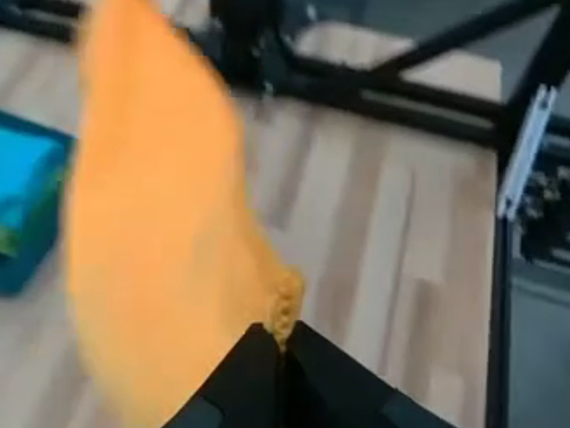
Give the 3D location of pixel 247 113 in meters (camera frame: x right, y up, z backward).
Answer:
(-0.052, 0.131, -0.754)

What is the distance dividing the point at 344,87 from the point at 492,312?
340 mm

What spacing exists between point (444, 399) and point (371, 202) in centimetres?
24.3

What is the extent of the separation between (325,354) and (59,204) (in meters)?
0.544

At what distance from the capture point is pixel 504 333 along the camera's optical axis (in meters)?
0.610

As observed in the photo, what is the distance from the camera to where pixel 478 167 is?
0.757 meters

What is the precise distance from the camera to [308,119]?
76.4 cm

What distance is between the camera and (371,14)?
7.462 ft

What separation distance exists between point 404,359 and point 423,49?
37.0cm

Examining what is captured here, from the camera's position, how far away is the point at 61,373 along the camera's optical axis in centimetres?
50.4

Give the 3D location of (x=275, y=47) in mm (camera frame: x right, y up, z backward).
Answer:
(-15, 218, -759)

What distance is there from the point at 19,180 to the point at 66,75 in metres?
0.272

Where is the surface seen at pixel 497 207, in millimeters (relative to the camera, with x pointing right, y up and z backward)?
(255, 6, -717)

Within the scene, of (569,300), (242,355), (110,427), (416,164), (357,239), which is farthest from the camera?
(569,300)

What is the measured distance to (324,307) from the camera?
1.953 feet

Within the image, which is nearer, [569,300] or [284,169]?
[284,169]

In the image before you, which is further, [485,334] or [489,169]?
[489,169]

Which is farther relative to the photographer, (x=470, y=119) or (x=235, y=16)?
(x=470, y=119)

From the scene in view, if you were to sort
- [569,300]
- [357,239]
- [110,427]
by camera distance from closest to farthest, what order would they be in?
[110,427]
[357,239]
[569,300]

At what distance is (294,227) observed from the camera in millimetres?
653

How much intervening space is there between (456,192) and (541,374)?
1.120m

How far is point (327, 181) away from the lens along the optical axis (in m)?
0.702

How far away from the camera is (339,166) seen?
28.42 inches
